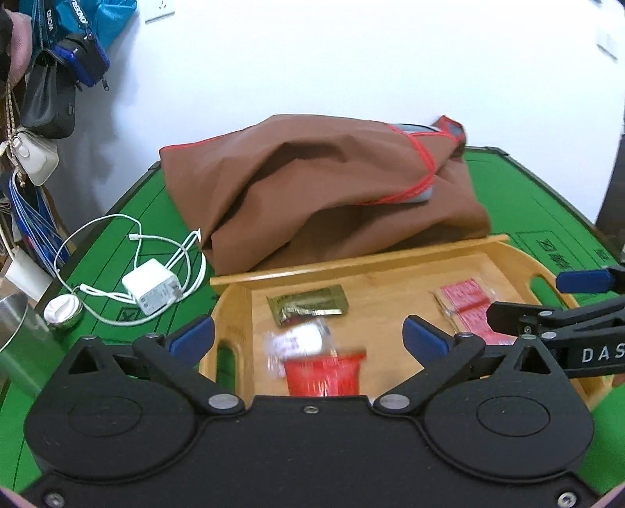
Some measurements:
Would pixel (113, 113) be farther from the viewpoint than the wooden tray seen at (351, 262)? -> yes
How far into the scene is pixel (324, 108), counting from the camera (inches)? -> ~26 inches
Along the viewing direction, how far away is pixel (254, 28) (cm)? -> ~53 centimetres
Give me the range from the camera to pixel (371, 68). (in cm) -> ~60 centimetres
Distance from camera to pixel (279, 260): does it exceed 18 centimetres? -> yes
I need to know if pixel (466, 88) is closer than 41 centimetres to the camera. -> no
